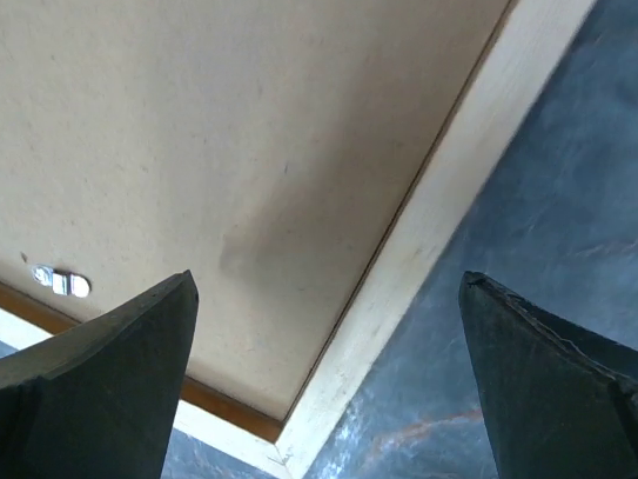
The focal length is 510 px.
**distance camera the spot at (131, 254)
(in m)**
Approx. 0.173 m

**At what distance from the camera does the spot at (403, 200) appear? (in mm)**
Approx. 152 mm

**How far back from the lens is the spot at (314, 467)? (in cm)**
Approx. 20.8 cm

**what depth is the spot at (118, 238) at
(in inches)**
Approx. 6.7 in

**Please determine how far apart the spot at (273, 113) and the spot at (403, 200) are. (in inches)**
Approx. 1.8 in

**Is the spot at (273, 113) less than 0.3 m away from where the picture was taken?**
Yes

